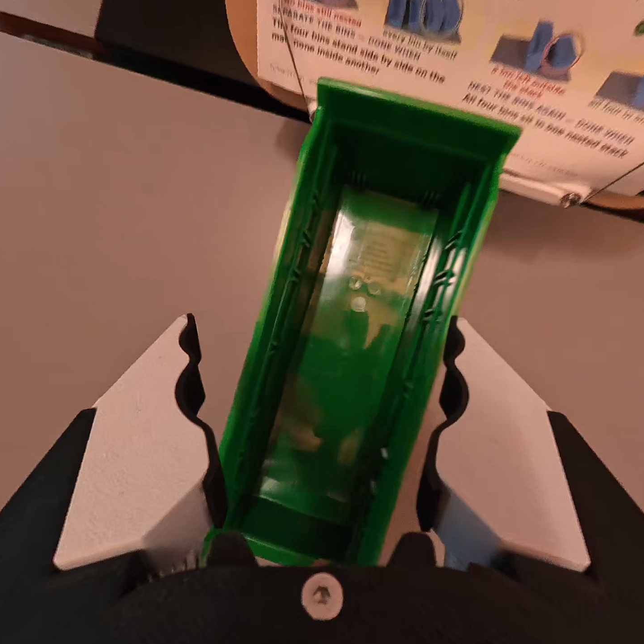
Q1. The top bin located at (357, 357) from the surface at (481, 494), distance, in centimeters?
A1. 22.0

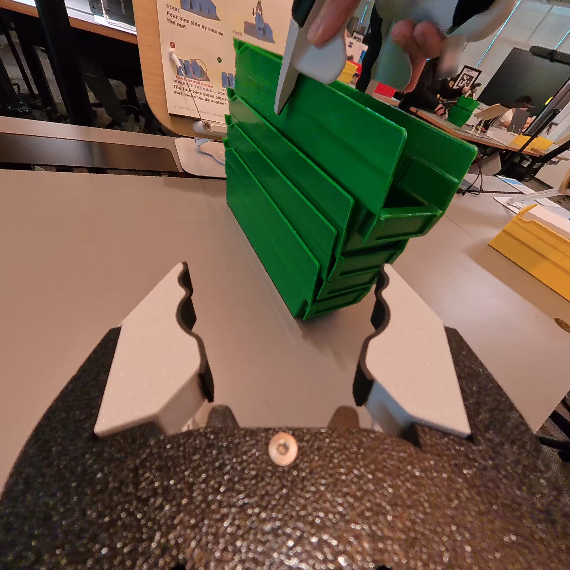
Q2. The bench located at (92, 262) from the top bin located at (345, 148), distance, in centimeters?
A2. 29.8

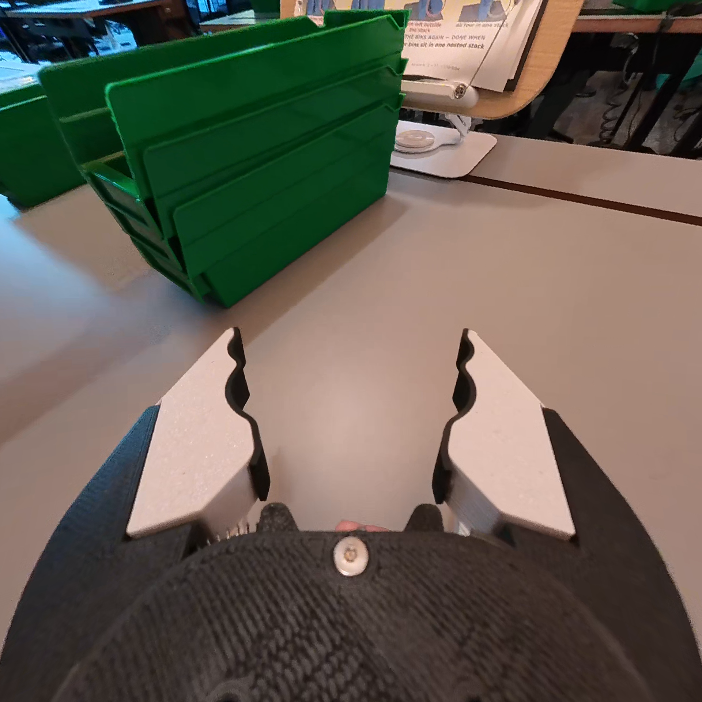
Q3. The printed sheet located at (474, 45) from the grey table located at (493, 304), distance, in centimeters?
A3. 25.9

